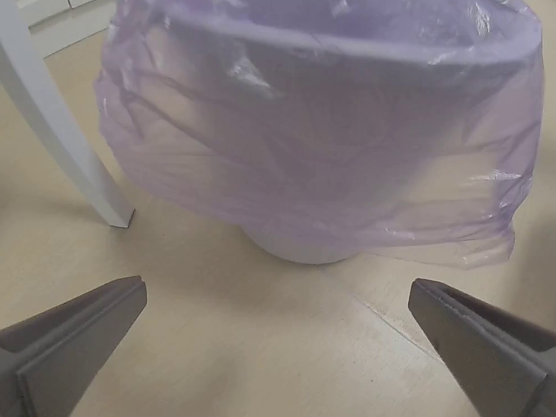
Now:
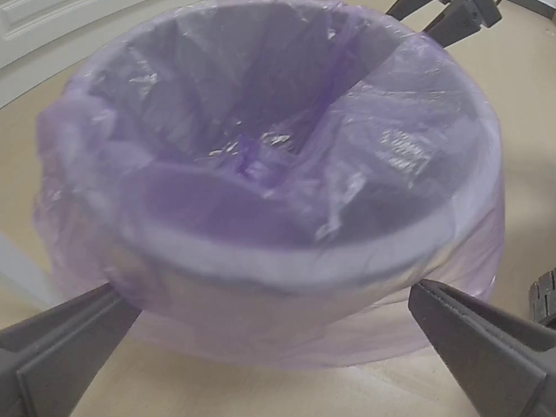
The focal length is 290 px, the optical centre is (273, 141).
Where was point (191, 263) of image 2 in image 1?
[235, 25]
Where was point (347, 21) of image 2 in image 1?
out of view
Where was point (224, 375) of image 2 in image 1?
[240, 292]
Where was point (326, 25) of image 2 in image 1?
out of view
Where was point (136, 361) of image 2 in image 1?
[159, 264]
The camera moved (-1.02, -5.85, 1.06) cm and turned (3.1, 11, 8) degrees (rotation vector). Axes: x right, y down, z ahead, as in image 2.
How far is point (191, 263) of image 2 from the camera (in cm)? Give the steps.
Same point in image 1: (235, 25)
Lens distortion: too large to triangulate
Depth ≈ 7.0 cm
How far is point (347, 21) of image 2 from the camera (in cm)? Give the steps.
Same point in image 1: out of view, so can't triangulate
Depth ≈ 21.6 cm
